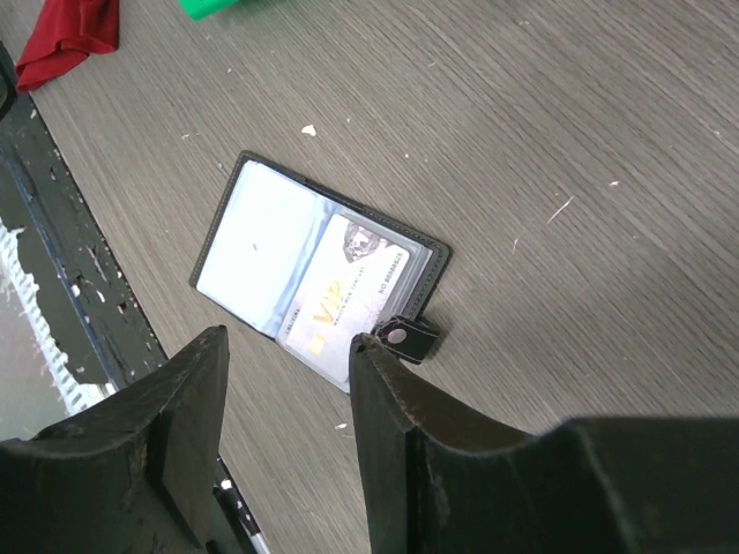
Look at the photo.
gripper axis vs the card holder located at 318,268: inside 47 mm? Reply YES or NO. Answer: NO.
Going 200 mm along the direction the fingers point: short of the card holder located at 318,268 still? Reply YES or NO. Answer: NO.
